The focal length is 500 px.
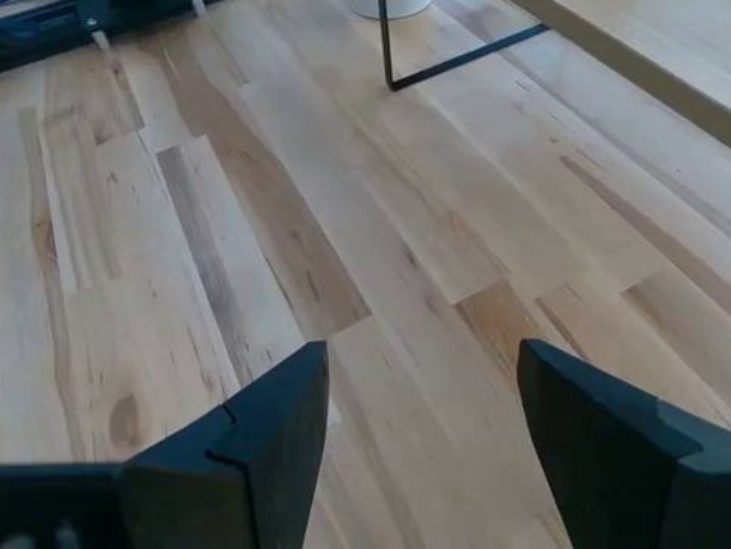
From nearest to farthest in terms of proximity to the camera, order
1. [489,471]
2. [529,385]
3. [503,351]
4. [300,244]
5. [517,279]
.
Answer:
[529,385] < [489,471] < [503,351] < [517,279] < [300,244]

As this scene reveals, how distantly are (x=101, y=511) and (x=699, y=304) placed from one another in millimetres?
325

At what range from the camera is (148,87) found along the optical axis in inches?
18.59

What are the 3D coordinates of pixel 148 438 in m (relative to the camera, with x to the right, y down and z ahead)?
(-0.118, 0.089, 0.271)

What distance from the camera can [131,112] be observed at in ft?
1.484

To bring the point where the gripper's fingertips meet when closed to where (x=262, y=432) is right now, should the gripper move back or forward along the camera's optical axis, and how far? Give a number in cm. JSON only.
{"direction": "back", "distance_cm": 4.2}

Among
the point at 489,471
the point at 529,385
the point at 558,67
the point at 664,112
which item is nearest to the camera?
the point at 529,385

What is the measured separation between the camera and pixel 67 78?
19.54 inches

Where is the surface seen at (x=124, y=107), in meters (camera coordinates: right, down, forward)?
(-0.221, -0.153, 0.458)

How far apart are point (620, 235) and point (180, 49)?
45.1 cm

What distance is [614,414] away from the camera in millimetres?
69

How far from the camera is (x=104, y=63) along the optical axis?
506 mm

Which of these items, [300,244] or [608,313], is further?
[300,244]

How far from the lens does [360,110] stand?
0.418 metres

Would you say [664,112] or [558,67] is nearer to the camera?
[664,112]

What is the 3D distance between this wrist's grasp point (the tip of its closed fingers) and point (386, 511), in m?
0.161

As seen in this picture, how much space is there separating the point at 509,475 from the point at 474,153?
23.0cm

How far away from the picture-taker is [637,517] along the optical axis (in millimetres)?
64

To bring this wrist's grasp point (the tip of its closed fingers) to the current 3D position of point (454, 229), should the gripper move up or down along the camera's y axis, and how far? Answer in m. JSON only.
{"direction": "up", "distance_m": 0.049}

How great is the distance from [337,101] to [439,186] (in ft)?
0.453

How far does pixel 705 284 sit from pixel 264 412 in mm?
308

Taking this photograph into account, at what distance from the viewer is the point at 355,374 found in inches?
11.00

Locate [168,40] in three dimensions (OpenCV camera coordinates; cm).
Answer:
(-20.6, -24.4, 52.0)

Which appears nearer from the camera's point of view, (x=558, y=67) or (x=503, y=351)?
(x=503, y=351)

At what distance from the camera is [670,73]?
178 millimetres

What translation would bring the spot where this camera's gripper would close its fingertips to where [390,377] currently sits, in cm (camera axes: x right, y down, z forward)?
(0.0, 3.9, 16.7)

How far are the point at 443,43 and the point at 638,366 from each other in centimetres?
34.2
